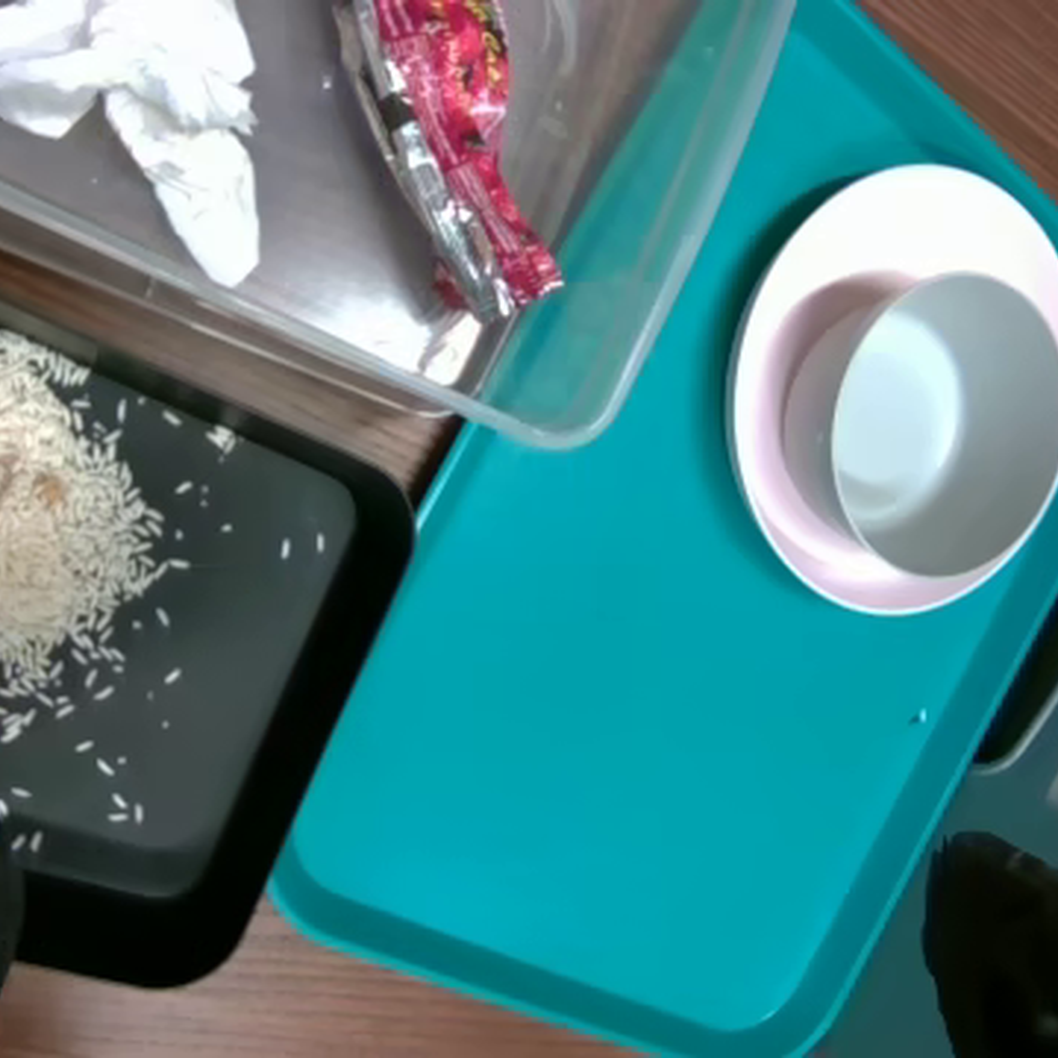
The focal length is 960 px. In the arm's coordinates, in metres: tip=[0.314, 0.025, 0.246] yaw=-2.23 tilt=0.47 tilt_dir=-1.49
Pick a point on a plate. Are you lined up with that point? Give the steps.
Plate: pixel (921, 221)
Spot straight below the gripper: (217, 529)
Error right in the image ≈ 0.285 m
Error up in the image ≈ 0.119 m
Image right, in the arm's axes = (cos(yaw), sin(yaw)) = (cos(-2.23), sin(-2.23)) = (-0.612, -0.790)
Image up, in the arm's axes = (-sin(yaw), cos(yaw)) = (0.790, -0.612)
Move = error right · image right + error up · image up = 0.285 · (-0.612, -0.790) + 0.119 · (0.790, -0.612) = (-0.080, -0.298) m
Goal = tip + move = (0.314, 0.025) + (-0.080, -0.298) = (0.234, -0.273) m
Distance to move = √((-0.080)² + (-0.298)²) = 0.309 m
Lined up (within 0.02 m)? 0.309 ≥ 0.02, so no
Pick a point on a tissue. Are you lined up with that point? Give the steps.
Tissue: pixel (151, 57)
Spot straight below the gripper: (217, 529)
Error right in the image ≈ -0.019 m
Error up in the image ≈ 0.137 m
Image right, in the arm's axes = (cos(yaw), sin(yaw)) = (cos(-2.23), sin(-2.23)) = (-0.612, -0.790)
Image up, in the arm's axes = (-sin(yaw), cos(yaw)) = (0.790, -0.612)
Move = error right · image right + error up · image up = -0.019 · (-0.612, -0.790) + 0.137 · (0.790, -0.612) = (0.120, -0.069) m
Goal = tip + move = (0.314, 0.025) + (0.120, -0.069) = (0.434, -0.044) m
Distance to move = √(0.120² + (-0.069)²) = 0.138 m
Lined up (within 0.02 m)? 0.138 ≥ 0.02, so no
